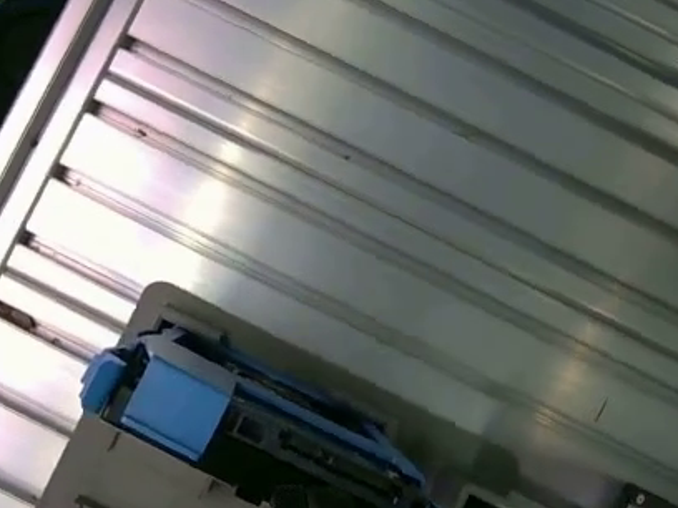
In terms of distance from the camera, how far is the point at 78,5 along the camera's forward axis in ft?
1.139

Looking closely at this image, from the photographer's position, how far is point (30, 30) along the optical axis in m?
1.138

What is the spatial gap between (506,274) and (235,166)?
0.518ft

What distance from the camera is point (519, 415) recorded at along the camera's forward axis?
0.364 metres

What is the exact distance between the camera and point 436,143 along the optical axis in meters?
0.369

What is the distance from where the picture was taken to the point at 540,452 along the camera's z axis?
14.34 inches

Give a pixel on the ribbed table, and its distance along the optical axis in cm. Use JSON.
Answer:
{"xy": [402, 107], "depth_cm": 36.8}

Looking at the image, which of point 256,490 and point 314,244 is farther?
point 314,244

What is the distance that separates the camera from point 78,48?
1.153ft

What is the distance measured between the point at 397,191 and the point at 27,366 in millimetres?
220

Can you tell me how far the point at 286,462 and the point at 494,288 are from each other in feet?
0.667

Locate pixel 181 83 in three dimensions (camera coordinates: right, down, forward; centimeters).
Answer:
(-8.6, -9.3, 35.4)

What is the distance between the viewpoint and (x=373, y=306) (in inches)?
14.10

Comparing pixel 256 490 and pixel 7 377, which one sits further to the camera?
pixel 7 377

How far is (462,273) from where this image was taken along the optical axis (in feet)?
1.200

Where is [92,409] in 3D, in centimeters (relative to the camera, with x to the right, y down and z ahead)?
(-7.0, 4.4, 18.0)

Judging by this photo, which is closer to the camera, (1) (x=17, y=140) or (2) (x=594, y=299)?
(1) (x=17, y=140)

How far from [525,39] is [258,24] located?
14.8cm
